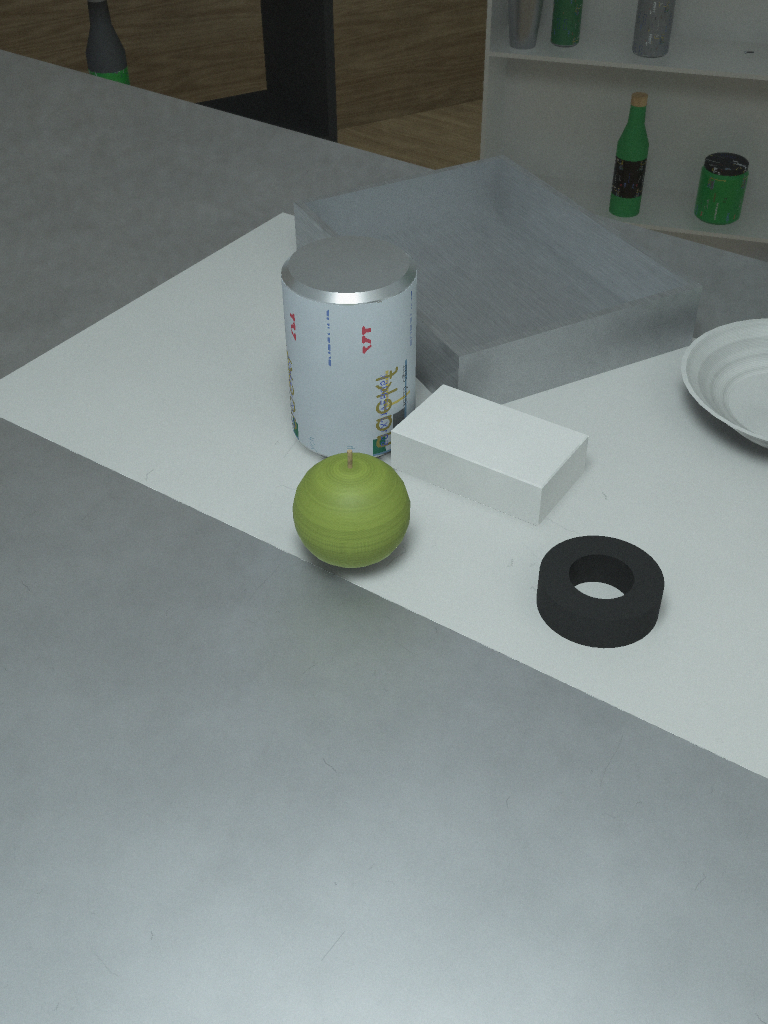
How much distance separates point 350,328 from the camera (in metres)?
0.596

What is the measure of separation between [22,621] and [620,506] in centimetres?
32.2

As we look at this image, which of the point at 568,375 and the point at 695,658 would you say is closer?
the point at 695,658

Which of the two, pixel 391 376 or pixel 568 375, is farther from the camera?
pixel 568 375

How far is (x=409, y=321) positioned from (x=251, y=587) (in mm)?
169

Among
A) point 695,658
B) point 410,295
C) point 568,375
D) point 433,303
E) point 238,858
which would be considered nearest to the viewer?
point 238,858

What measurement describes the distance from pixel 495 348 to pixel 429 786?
0.951 ft

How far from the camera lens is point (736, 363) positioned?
71.7 cm

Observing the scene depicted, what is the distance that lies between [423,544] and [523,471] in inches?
2.62

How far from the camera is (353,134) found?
3378 millimetres

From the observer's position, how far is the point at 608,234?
2.584 feet

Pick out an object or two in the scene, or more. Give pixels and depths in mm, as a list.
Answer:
- box (489, 453): 617 mm

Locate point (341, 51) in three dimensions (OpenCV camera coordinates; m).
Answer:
(-0.123, -1.334, 3.269)

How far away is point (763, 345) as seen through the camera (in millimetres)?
725

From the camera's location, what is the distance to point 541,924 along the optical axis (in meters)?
0.433

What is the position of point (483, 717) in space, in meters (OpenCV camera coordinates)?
(0.045, 0.093, 0.511)

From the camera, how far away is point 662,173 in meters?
2.317

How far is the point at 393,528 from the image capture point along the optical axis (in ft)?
1.841
